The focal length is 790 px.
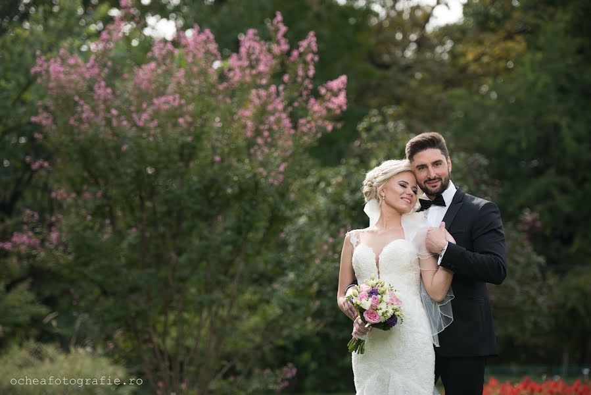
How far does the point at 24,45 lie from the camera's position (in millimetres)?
12711

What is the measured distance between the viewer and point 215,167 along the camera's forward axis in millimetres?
8414

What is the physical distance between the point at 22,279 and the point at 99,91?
5848 mm

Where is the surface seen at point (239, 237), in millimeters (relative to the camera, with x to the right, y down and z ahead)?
(-619, 448, 8703)

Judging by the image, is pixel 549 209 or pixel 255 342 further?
pixel 549 209

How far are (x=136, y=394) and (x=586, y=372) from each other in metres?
7.02

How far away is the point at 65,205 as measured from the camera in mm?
8953

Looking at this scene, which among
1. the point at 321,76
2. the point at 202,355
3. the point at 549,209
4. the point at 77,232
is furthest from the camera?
the point at 321,76

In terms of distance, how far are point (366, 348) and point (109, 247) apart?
14.0 ft

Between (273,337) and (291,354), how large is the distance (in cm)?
660

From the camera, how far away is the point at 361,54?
21.9 metres

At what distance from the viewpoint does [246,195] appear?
28.1 feet

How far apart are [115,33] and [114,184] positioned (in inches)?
81.1

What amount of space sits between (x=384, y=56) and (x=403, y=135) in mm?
12152

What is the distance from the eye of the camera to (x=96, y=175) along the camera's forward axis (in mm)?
8617

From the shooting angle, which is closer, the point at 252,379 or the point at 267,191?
the point at 267,191

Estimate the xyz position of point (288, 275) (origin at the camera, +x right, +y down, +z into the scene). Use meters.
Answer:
(-0.10, 1.04, 10.45)

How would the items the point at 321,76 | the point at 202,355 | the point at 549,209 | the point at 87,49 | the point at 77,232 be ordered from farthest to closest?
1. the point at 321,76
2. the point at 549,209
3. the point at 87,49
4. the point at 202,355
5. the point at 77,232

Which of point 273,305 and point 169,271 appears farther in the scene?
point 273,305

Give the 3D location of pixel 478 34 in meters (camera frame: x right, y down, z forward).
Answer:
(5.10, -4.52, 21.84)

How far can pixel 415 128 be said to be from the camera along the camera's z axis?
769 inches

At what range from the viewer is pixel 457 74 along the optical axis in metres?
23.3

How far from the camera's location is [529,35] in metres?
20.1
